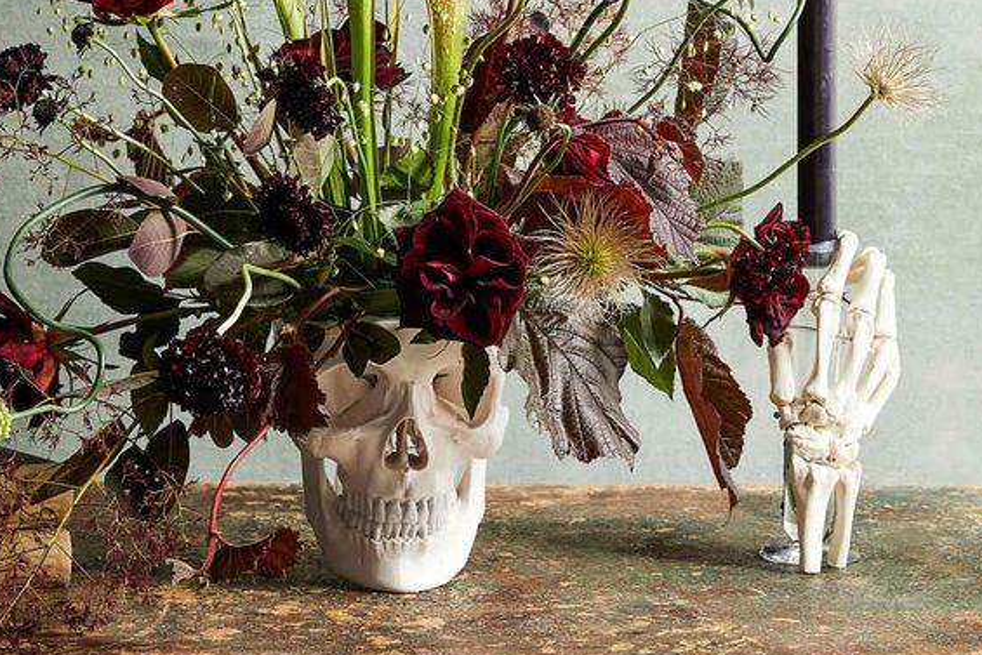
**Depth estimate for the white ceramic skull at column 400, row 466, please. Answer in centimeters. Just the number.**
152.7

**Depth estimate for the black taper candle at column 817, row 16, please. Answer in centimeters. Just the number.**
163.4

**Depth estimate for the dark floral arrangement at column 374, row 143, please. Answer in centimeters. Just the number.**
152.7

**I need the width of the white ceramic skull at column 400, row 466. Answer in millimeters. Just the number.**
152

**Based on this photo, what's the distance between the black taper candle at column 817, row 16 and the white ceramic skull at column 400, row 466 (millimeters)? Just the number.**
407

